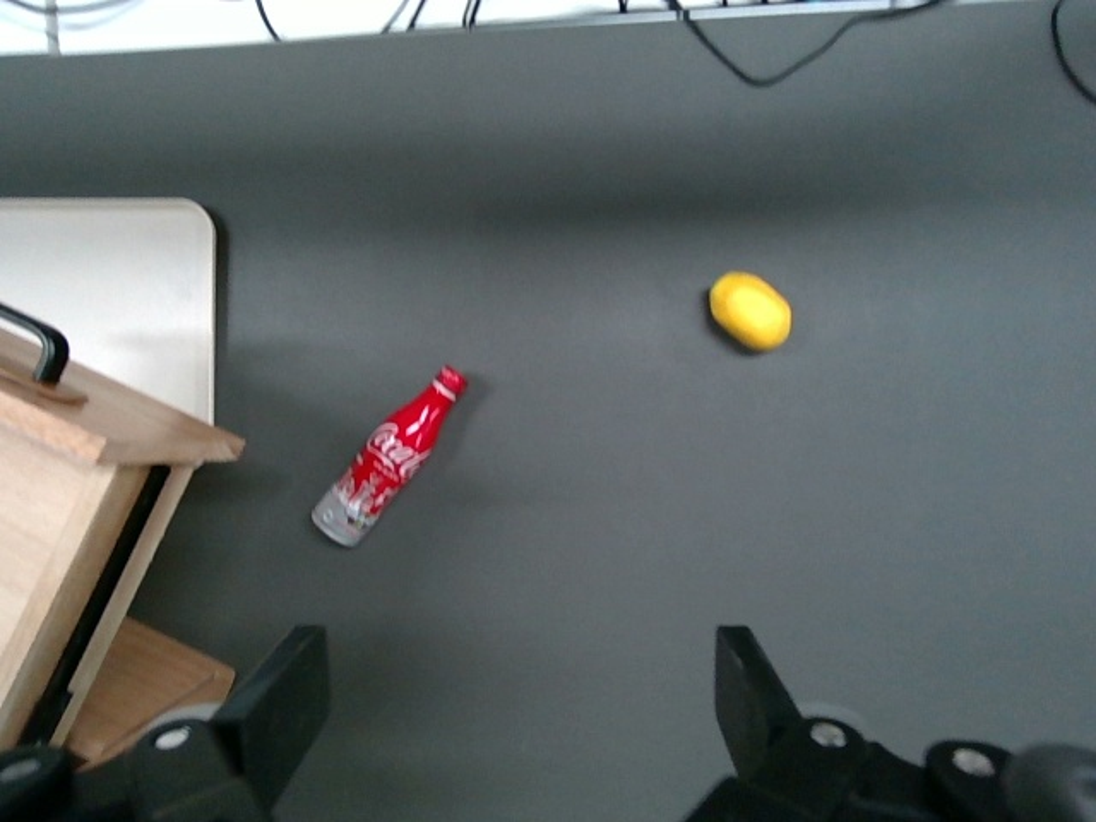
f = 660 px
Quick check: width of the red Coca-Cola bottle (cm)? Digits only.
5.3
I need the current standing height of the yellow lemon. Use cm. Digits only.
4.8
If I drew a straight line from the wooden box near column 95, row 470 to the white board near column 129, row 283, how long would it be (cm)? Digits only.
35.8
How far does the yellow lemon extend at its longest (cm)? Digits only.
8.3
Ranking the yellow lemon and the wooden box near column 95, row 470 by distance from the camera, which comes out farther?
yellow lemon
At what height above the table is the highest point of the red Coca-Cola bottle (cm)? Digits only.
4.5
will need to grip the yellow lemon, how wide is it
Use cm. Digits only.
5.8
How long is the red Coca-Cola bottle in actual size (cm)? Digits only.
19.3
